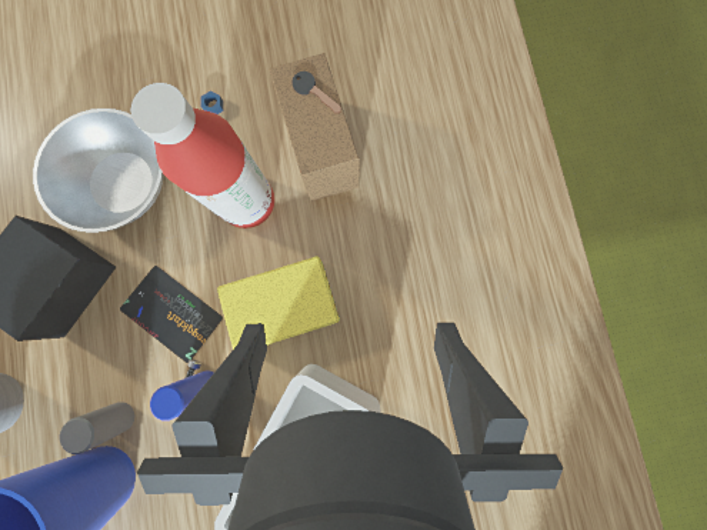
Which object has the greater depth, the bolt at [193, 367] or the bottle at [203, 156]? -> bolt
What's the length of the vector from the key at [309, 87] to the bottle at [203, 156] (inches)? Roughly is fine. Just the number. -> 5
Range to the box at [317, 130] (inches)? Roughly is fine. Just the number. -> 12
What's the depth to the cylinder at [176, 396] (inches)? Roughly is fine. Just the number. -> 11
Say whether the sponge at [280, 302] sits closer to the lens than the spot at pixel [640, 42] does. Yes or no? -> Yes
Please report the distance between the lens and the key at [309, 87]. (in inches) Roughly is fine. Just the number. -> 12
Give me the depth of the card at [172, 313]. (in inches) Roughly is fine. Just the number. -> 14
